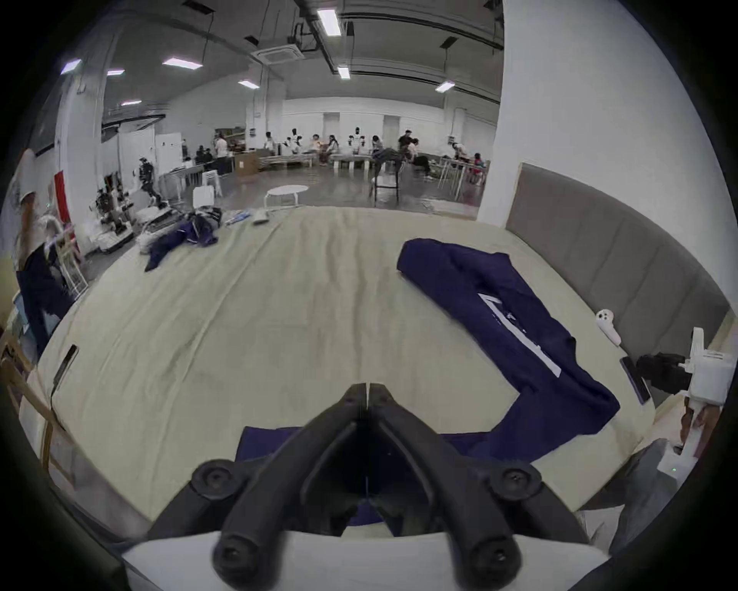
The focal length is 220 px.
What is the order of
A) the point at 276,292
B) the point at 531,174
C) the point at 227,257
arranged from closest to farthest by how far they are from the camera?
1. the point at 276,292
2. the point at 227,257
3. the point at 531,174

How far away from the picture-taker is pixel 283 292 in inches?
17.48

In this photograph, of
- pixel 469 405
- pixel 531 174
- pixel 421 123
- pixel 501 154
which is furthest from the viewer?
pixel 421 123

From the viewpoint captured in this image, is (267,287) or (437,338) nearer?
(437,338)

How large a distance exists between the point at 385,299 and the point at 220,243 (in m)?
0.59

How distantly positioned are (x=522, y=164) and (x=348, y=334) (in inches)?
46.93

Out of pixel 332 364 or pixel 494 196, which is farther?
pixel 494 196

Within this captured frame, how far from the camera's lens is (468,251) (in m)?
0.54

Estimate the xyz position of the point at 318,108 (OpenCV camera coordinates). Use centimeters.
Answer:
(-183.2, -680.2, 587.4)

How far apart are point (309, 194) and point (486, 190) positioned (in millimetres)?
2826

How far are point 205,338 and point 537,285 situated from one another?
2.903 feet

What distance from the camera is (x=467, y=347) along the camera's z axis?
364mm

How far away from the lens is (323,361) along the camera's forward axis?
0.32 metres

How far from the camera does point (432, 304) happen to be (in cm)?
45.3

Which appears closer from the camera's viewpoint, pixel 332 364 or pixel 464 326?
pixel 332 364

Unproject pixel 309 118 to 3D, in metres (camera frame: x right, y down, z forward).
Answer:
(-2.190, -6.509, 6.094)

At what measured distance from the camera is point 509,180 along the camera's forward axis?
3.436ft

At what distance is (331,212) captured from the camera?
89.6 centimetres

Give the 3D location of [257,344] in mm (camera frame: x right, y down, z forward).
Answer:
(-190, 81, 334)

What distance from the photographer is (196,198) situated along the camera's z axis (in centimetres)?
67.7

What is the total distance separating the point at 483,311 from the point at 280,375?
38.1cm

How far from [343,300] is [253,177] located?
6.90 metres

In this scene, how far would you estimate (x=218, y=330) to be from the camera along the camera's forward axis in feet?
1.13
